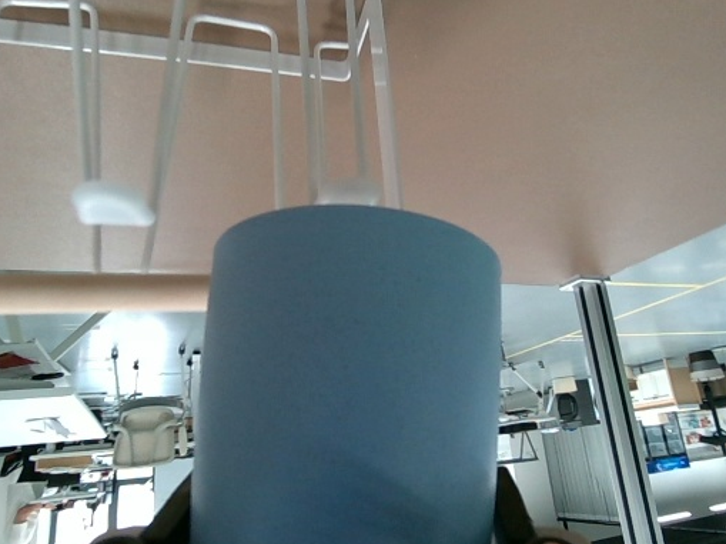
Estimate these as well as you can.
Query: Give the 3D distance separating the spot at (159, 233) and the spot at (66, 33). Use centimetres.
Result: I'd say 27 cm.
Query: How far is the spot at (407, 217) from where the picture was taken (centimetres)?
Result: Maybe 11 cm.
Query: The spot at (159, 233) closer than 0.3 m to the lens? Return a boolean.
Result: False
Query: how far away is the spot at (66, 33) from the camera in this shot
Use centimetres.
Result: Close to 30 cm.
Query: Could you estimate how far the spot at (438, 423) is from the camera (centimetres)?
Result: Somewhere near 11 cm.
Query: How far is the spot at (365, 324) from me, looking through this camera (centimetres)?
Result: Maybe 11 cm.
